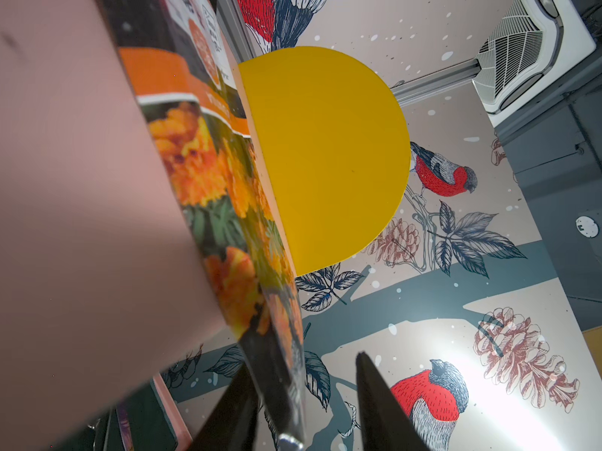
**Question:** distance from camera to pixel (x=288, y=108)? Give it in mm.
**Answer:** 236 millimeters

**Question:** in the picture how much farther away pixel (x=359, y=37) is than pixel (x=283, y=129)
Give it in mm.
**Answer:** 222 millimeters

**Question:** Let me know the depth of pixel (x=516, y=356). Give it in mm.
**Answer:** 564 millimeters

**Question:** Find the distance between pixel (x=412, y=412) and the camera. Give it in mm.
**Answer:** 579 millimeters

